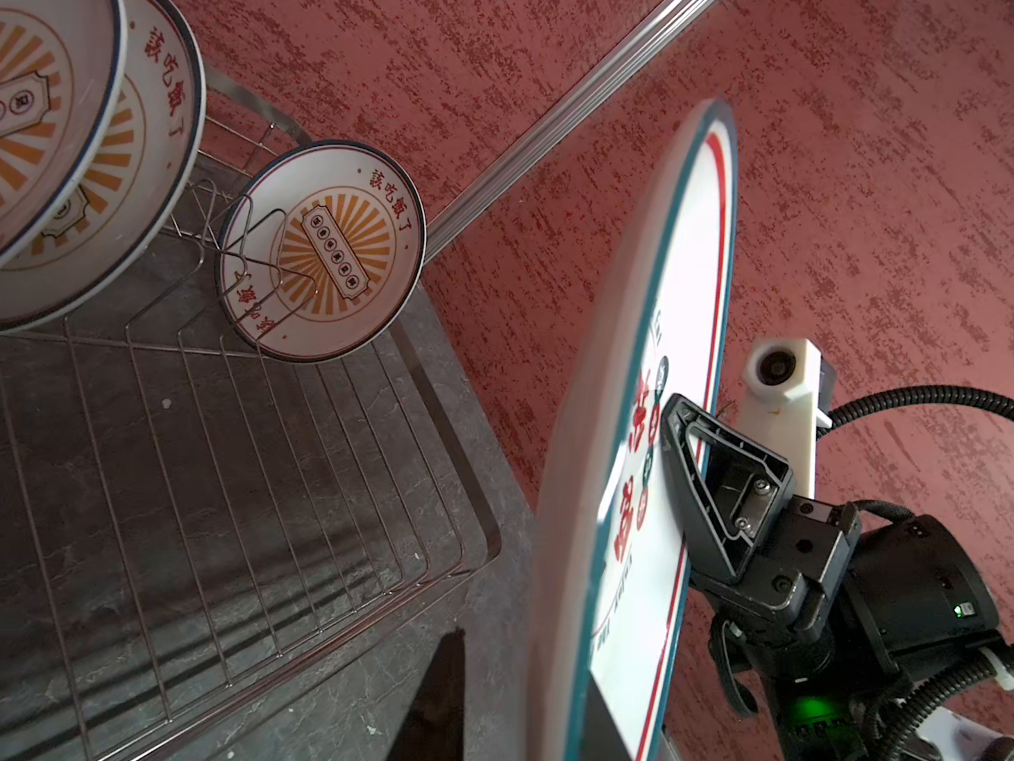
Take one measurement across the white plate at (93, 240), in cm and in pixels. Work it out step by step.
Actual size ~ 15.1 cm
Edges: (1, 332), (187, 24)
Apparent size = sqrt((187 - 1)**2 + (332 - 24)**2) = 360 px
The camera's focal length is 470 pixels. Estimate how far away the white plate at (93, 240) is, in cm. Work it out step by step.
Distance = focal length * actual size / apparent size = 470 * 15.1 / 360 = 19.7 cm
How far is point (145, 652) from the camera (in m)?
0.238
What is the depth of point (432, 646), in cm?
39.5
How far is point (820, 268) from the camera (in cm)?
60.5
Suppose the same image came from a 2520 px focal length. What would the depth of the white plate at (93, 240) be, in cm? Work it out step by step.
Distance = focal length * actual size / apparent size = 2520 * 15.1 / 360 = 105.7 cm
